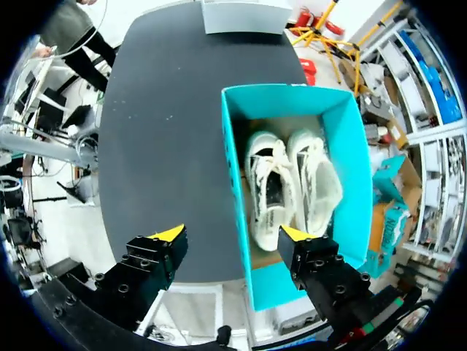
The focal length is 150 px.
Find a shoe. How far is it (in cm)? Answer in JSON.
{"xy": [268, 166], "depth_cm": 28.4}
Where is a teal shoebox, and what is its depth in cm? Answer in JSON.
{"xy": [253, 104], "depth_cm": 27.7}
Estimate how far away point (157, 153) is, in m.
0.350
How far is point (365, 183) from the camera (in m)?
0.241
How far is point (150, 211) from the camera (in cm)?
34.3
